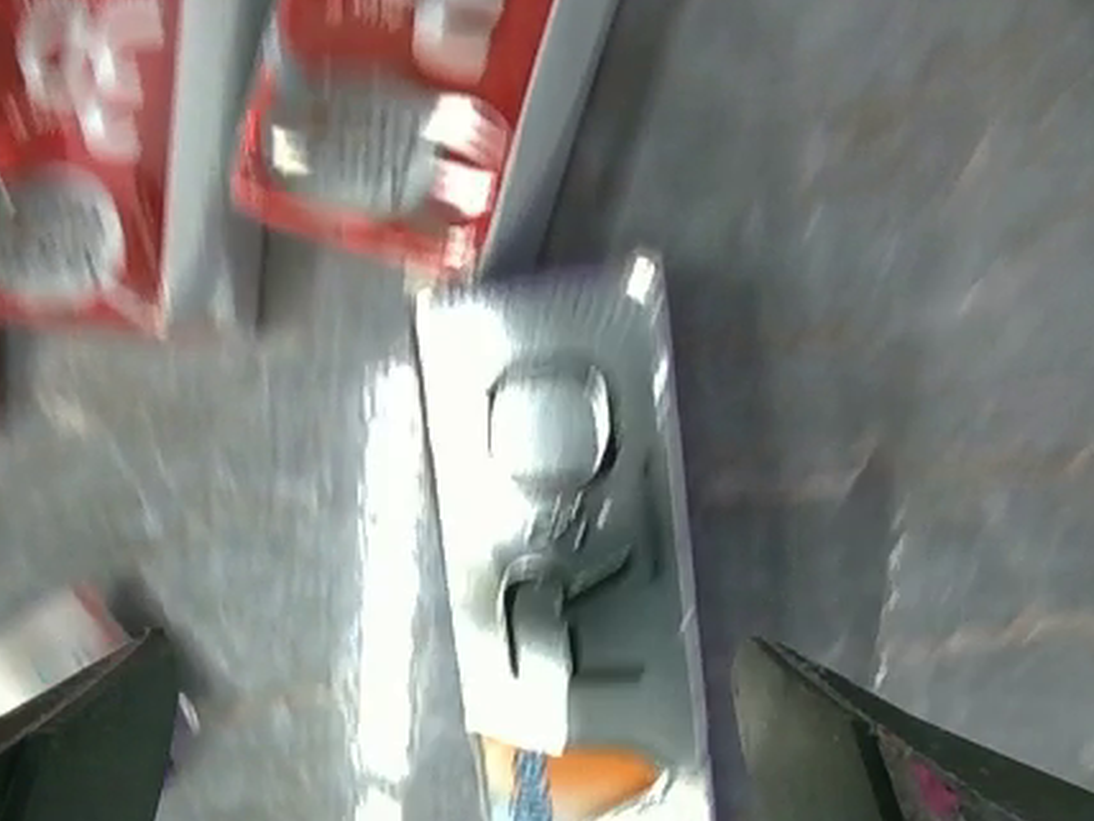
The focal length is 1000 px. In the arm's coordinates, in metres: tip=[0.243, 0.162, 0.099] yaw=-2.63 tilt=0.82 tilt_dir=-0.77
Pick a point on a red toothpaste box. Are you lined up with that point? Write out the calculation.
Red toothpaste box: at (438, 31)
Spot straight below the gripper: (521, 609)
Gap right in the image: about -0.015 m
Gap up in the image: about 0.107 m
Image right, in the arm's axes = (cos(yaw), sin(yaw)) = (cos(-2.63), sin(-2.63)) = (-0.872, -0.490)
Image up, in the arm's axes = (-sin(yaw), cos(yaw)) = (0.490, -0.872)
Move = gap right * image right + gap up * image up = -0.015 * (-0.872, -0.490) + 0.107 * (0.490, -0.872) = (0.066, -0.086) m
Goal = tip + move = (0.243, 0.162) + (0.066, -0.086) = (0.309, 0.076) m
Length of the move = sqrt(0.066^2 + (-0.086)^2) = 0.108 m
Lined up (within 0.02 m)? 0.108 >= 0.02, so no
